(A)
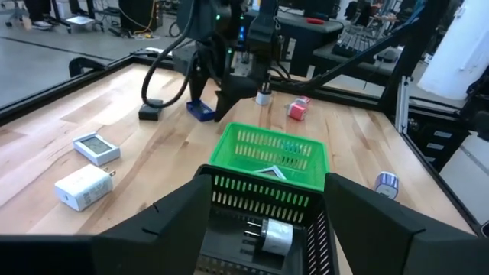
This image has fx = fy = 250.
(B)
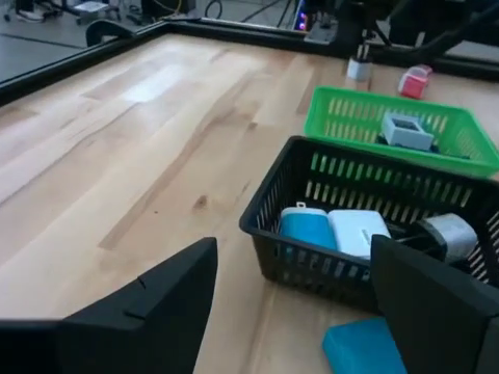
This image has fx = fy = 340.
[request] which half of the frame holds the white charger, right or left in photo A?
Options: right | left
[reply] left
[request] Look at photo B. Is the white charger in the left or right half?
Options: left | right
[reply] right
